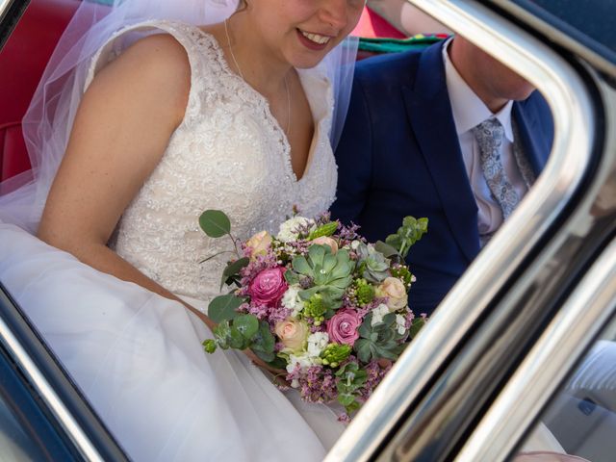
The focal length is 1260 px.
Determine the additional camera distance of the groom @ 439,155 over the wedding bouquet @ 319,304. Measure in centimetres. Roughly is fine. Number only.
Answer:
58
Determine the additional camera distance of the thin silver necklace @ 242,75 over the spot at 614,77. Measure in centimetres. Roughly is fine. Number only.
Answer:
73
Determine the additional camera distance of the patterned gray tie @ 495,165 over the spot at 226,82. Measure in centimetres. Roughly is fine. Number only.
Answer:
34
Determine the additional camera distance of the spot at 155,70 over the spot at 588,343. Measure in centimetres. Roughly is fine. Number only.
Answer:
60
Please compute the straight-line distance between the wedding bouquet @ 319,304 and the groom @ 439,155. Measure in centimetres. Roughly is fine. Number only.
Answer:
65
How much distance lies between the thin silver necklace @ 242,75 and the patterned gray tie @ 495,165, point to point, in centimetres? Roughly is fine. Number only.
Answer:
52
